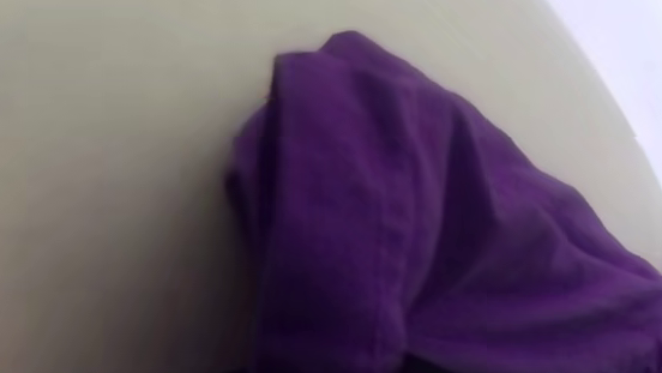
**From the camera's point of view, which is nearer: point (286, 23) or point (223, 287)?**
point (223, 287)

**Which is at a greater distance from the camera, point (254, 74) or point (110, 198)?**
point (254, 74)

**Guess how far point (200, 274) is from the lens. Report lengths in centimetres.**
11.9

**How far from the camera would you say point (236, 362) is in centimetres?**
12.0

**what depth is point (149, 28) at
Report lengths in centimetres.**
12.0

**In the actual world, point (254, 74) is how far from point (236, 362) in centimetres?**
9.7

